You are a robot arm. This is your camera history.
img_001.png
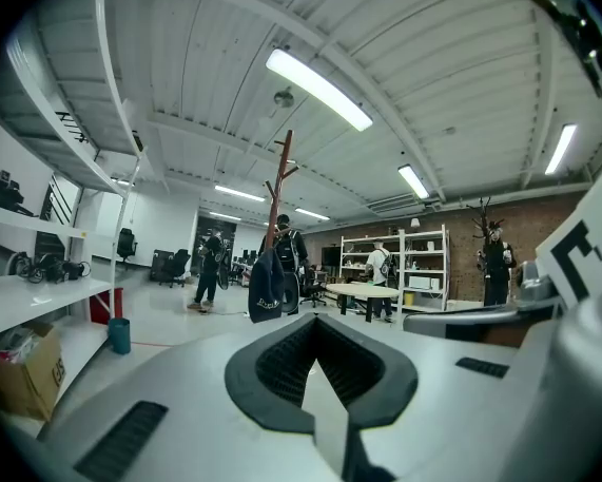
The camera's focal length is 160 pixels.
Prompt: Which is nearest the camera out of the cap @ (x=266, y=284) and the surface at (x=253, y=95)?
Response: the cap @ (x=266, y=284)

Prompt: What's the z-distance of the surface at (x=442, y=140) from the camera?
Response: about 1.55 meters

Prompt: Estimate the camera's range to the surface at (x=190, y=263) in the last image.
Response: about 4.40 meters

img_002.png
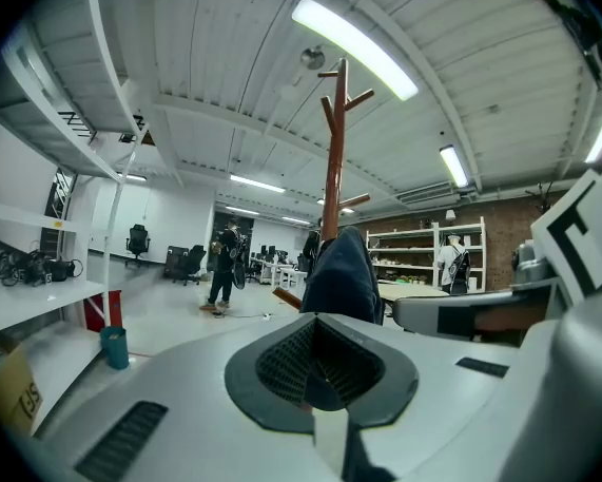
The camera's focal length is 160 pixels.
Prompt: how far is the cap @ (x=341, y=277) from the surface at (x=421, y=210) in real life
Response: about 4.44 meters

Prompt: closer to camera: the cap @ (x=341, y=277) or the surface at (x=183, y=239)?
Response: the cap @ (x=341, y=277)

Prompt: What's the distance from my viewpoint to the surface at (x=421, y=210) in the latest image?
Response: about 3.35 meters

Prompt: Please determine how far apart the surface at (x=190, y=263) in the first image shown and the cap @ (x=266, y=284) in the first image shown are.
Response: about 5.14 meters

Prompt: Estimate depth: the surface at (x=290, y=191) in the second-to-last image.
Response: about 3.96 meters

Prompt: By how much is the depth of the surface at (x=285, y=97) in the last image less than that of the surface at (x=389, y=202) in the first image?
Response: 2.28 meters

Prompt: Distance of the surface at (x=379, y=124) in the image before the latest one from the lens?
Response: about 1.65 meters

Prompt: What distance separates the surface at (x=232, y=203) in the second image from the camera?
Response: about 4.56 meters

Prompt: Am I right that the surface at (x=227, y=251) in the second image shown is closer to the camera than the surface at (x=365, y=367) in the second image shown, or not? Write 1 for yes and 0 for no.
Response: 0

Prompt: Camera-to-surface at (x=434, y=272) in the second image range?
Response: about 2.58 meters

